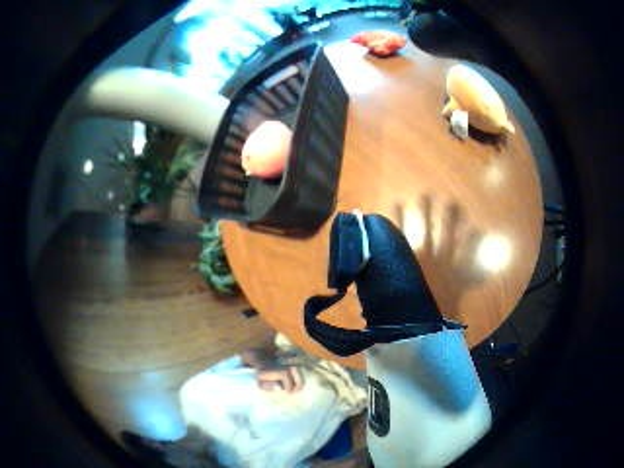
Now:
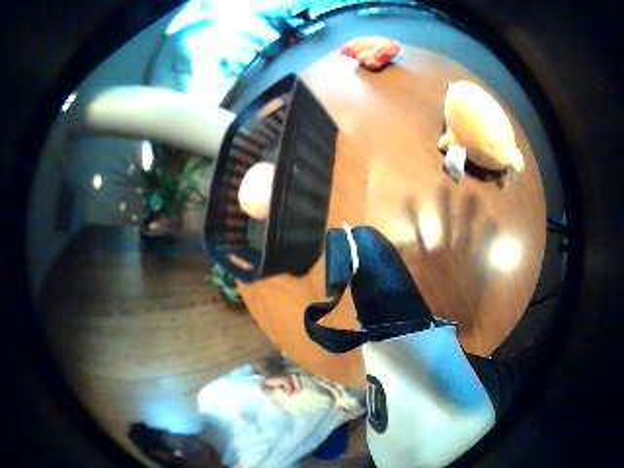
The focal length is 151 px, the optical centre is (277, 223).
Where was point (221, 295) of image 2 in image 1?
[208, 284]
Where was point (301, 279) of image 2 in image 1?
[307, 246]
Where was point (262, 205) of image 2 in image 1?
[269, 162]
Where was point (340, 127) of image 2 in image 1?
[350, 99]
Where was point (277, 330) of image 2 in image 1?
[276, 310]
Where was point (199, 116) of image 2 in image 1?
[198, 99]
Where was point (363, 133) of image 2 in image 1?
[372, 104]
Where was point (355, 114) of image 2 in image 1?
[364, 89]
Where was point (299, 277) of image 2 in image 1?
[305, 244]
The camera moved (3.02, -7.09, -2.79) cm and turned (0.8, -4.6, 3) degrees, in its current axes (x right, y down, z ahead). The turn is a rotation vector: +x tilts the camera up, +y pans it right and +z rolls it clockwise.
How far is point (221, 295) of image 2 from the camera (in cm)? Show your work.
Same point in image 1: (208, 284)
Lens distortion: too large to triangulate
Depth ≈ 116.8 cm
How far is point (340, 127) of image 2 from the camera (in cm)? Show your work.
Same point in image 1: (350, 99)
Lens distortion: too large to triangulate
Depth ≈ 25.0 cm
